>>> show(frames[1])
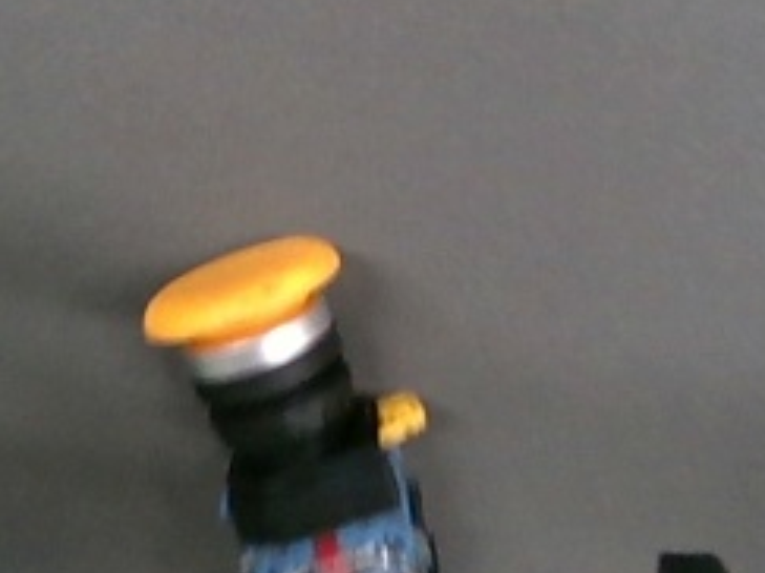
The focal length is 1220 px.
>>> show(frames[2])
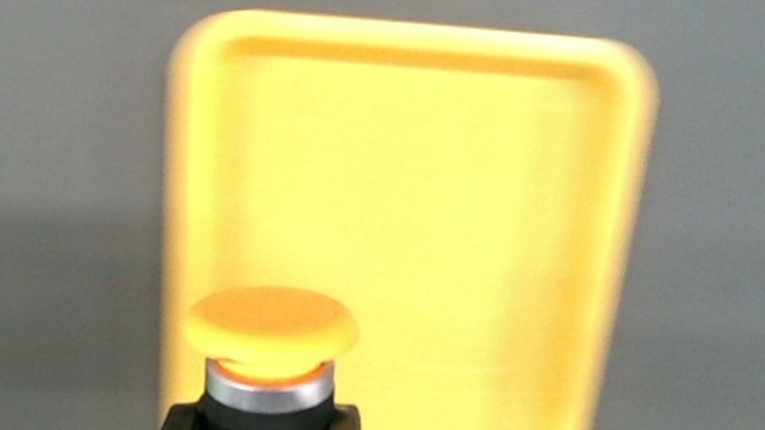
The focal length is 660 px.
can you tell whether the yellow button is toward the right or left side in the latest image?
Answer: Left
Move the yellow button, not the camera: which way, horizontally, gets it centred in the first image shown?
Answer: Right
